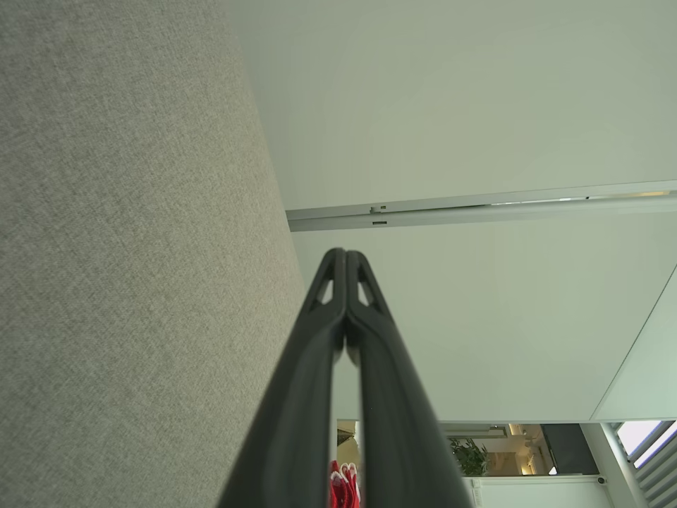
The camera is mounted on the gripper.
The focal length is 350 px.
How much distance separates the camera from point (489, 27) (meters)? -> Approx. 0.482 meters
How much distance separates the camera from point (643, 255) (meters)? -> Approx. 0.729 meters
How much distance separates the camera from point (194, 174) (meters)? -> Approx. 0.227 meters
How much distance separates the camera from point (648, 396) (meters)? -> Approx. 1.064 meters
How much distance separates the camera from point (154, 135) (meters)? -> Approx. 0.188 meters
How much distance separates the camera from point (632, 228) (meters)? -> Approx. 0.691 meters
